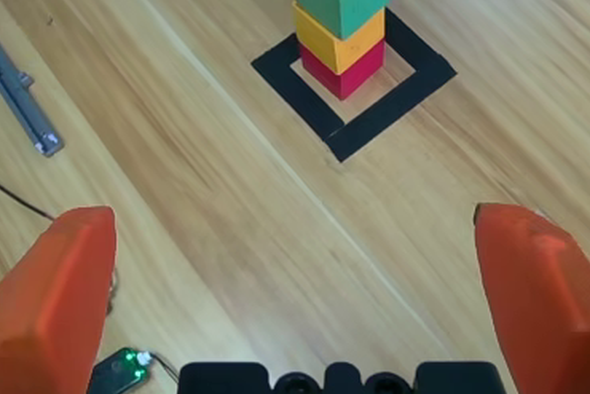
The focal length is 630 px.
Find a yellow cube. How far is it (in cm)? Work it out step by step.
Pixel: (337, 51)
Opposite edges: (297, 36), (375, 43)
Apparent size = sqrt((375 - 297)**2 + (43 - 36)**2) = 78 px
Physical size ~ 5.0 cm
Depth = focal length * physical size / apparent size = 630 * 5.0 / 78 = 40.4 cm
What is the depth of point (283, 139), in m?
0.43
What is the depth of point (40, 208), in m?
0.44
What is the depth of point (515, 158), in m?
0.40
